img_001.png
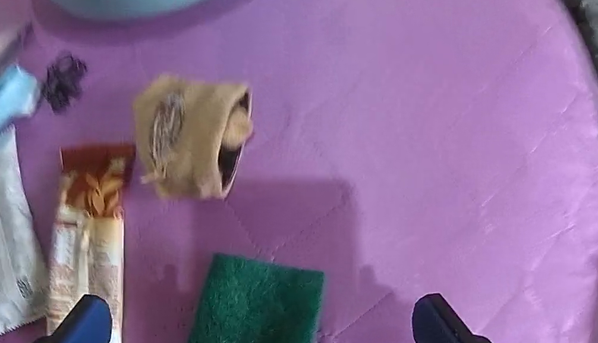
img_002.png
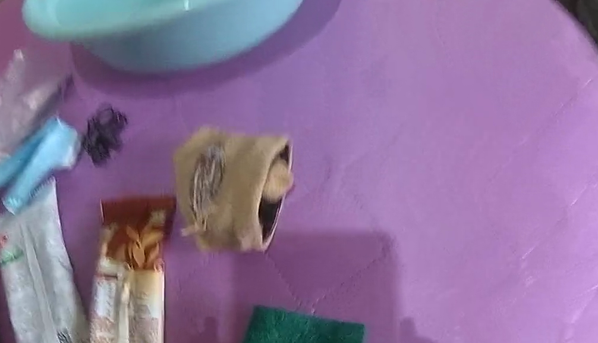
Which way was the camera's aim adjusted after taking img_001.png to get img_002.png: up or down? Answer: up
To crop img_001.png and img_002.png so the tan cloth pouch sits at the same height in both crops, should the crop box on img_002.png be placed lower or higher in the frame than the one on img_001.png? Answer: lower
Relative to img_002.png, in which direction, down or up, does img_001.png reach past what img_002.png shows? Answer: down
